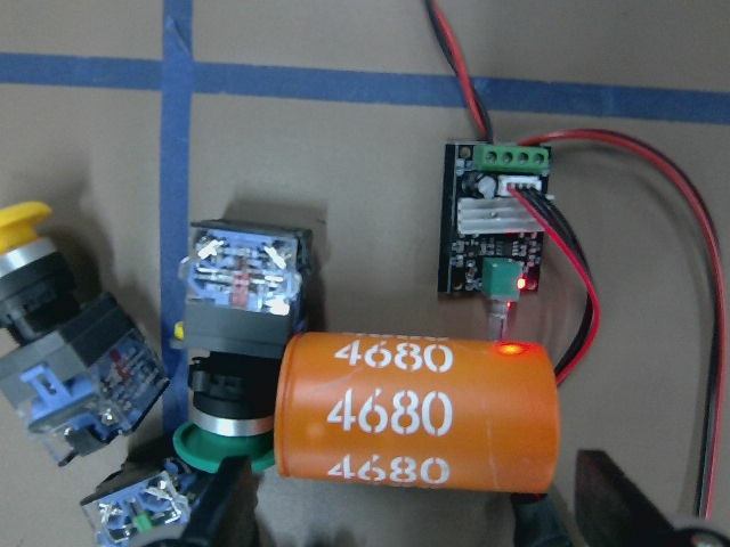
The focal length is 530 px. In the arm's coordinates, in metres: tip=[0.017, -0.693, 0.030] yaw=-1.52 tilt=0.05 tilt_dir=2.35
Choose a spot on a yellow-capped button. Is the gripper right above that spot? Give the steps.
Yellow-capped button: pixel (18, 219)
Going straight down, the gripper lands at: (409, 465)
Error right in the image ≈ -0.115 m
Error up in the image ≈ 0.078 m
Image right, in the arm's axes = (cos(yaw), sin(yaw)) = (cos(-1.52), sin(-1.52)) = (0.051, -0.999)
Image up, in the arm's axes = (-sin(yaw), cos(yaw)) = (0.999, 0.051)
Move = error right × image right + error up × image up = -0.115 × (0.051, -0.999) + 0.078 × (0.999, 0.051) = (0.072, 0.119) m
New position = tip + move = (0.017, -0.693) + (0.072, 0.119) = (0.089, -0.574) m
Distance to move = √(0.072² + 0.119²) = 0.139 m
Lined up (within 0.02 m)? 0.139 ≥ 0.02, so no
